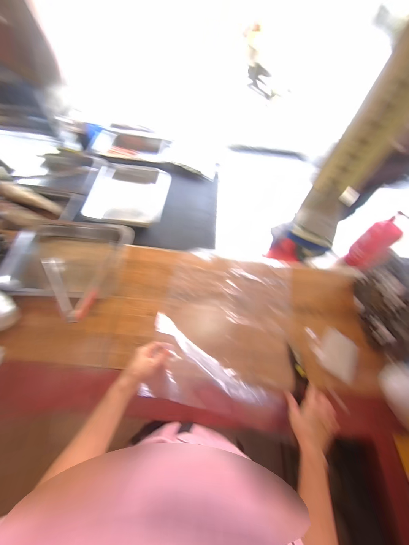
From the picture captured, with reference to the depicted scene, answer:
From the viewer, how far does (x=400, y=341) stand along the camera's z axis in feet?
1.839

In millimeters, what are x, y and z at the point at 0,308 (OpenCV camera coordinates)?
(-506, 90, 527)

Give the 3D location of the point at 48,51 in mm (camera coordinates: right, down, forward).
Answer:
(-717, -1015, 976)

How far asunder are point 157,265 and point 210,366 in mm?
358

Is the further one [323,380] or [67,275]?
[67,275]

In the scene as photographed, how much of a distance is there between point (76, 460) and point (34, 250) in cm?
61.9

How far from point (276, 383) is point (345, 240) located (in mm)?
1697

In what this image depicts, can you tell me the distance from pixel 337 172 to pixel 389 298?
771mm

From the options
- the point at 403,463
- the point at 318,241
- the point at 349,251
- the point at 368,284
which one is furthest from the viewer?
the point at 349,251

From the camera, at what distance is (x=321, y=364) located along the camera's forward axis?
614 mm

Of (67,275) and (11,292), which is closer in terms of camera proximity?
(11,292)

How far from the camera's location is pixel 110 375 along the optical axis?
1.853 feet

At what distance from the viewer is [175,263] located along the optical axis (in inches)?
28.52

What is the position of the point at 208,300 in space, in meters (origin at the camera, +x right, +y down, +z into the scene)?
(0.013, 0.088, 0.683)

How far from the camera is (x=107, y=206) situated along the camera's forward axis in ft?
3.056

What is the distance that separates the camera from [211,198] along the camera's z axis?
1034mm

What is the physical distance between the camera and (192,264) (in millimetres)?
731

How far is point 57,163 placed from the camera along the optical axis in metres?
1.062

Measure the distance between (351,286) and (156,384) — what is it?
685 millimetres

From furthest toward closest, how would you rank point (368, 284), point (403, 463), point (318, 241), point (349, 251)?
point (349, 251), point (318, 241), point (368, 284), point (403, 463)

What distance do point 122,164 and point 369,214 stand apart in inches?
68.53

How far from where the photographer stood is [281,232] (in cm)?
131.6

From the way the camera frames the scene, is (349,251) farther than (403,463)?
Yes
